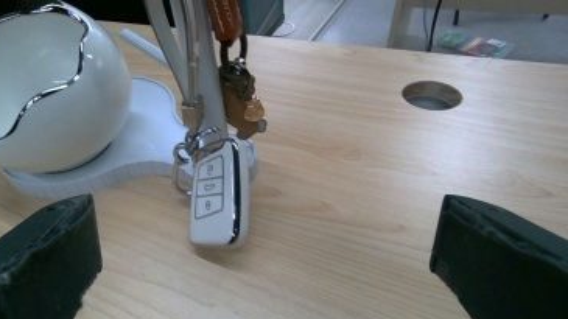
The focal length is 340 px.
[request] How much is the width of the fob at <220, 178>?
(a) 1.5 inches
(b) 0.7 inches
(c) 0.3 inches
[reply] (a) 1.5 inches
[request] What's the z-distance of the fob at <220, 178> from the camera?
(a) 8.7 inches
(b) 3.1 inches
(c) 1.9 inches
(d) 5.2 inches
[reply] (a) 8.7 inches
